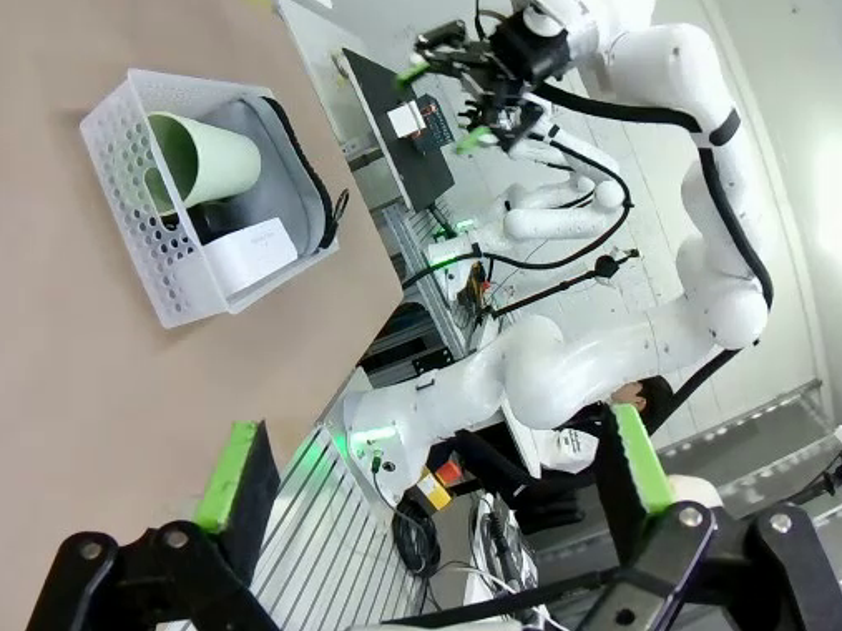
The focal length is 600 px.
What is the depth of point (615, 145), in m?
3.21
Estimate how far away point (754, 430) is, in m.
3.10
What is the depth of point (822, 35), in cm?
212.5
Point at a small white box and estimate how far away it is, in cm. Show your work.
Location: (248, 254)
Edges: (239, 230), (263, 277)
Apparent size = sqrt((263 - 239)^2 + (277 - 230)^2) = 53 px
True size: about 4.7 cm
Distance = focal length * true size / apparent size = 600 * 4.7 / 53 = 53.2 cm
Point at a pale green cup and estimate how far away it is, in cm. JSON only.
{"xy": [215, 163], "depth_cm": 51.4}
